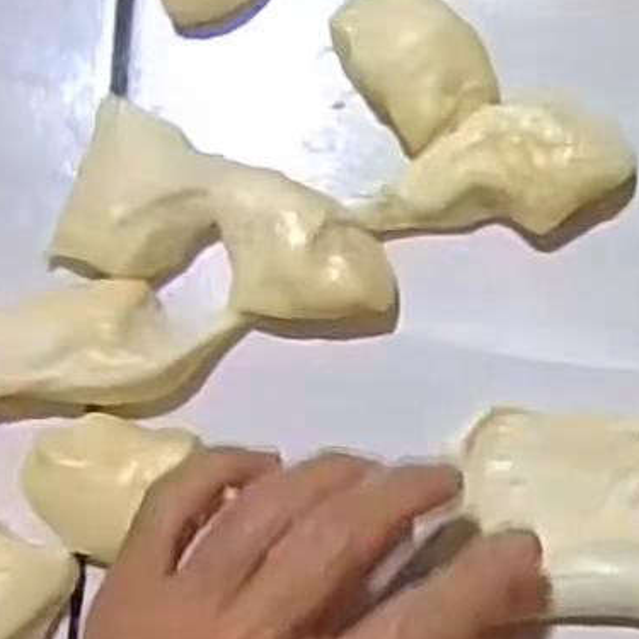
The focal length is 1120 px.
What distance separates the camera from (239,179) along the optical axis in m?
0.344

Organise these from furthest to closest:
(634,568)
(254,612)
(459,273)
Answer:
(459,273) > (634,568) > (254,612)

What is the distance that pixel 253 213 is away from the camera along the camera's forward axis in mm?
340

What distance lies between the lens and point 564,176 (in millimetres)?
334

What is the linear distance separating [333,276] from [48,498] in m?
0.108

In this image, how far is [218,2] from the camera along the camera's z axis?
0.358 metres

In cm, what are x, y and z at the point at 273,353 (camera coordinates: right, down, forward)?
(-2.2, 1.6, 52.9)

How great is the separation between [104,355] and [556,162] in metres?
0.145

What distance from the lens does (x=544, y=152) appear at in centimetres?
33.3

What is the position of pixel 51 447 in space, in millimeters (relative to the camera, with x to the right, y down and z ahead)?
(-79, 38, 331)

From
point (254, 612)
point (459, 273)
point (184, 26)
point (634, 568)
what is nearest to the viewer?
point (254, 612)

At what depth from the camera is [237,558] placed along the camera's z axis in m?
0.277

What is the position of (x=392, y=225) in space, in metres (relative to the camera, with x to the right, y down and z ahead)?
(0.022, -0.029, 0.345)

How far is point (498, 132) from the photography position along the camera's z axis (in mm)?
337

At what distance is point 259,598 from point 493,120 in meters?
0.159

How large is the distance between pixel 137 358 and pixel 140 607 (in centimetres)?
8.0

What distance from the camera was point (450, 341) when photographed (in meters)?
0.531

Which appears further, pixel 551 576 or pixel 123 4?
pixel 123 4

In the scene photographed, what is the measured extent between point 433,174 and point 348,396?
21.3 cm

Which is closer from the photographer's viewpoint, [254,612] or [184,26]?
[254,612]

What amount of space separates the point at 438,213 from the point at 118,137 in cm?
10.3

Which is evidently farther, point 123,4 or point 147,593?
point 123,4

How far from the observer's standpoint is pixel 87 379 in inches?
13.27
